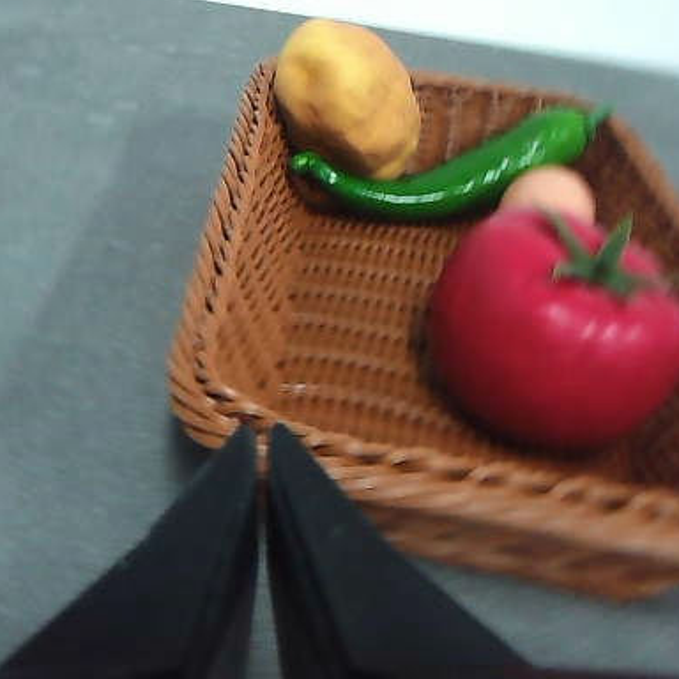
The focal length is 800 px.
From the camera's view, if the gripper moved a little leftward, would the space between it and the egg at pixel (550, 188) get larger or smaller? larger
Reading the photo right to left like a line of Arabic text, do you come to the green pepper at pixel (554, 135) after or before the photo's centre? before
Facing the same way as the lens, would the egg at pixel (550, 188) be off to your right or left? right
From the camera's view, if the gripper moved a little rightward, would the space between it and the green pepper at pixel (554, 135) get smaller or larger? smaller
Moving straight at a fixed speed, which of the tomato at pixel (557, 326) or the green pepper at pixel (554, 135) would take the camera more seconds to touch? the green pepper
